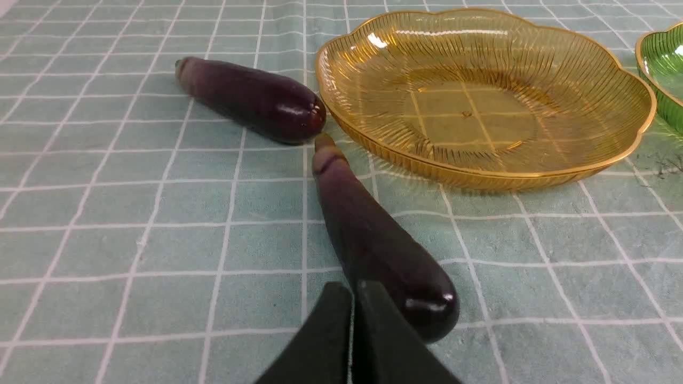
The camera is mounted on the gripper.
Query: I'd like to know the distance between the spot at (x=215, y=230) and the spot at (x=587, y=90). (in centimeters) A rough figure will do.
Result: 31 cm
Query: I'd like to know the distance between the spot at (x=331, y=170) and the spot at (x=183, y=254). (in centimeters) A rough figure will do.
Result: 10 cm
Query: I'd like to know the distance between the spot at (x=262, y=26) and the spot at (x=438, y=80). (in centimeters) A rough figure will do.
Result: 21 cm
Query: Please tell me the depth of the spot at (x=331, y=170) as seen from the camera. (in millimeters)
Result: 293 mm
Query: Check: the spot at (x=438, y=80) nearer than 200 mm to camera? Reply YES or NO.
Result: NO
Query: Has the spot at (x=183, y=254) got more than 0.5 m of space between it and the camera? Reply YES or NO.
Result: NO
